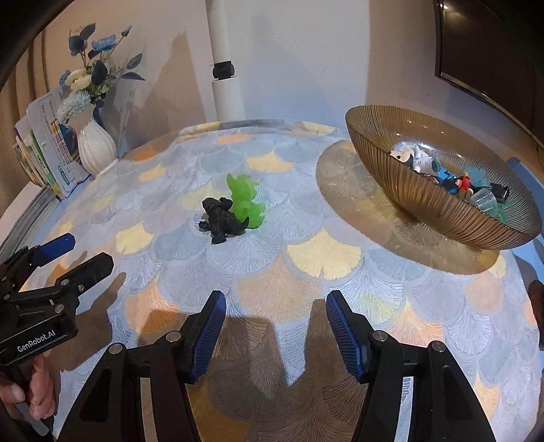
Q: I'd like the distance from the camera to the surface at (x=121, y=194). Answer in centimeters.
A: 25.0 centimeters
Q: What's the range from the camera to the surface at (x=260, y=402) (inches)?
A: 3.6 inches
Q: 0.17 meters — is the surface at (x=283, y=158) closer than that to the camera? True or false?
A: false
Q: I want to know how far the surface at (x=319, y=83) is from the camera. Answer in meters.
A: 0.300 meters
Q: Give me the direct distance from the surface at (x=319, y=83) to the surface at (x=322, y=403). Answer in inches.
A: 17.3 inches
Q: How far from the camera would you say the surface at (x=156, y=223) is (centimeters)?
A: 19.7 centimeters
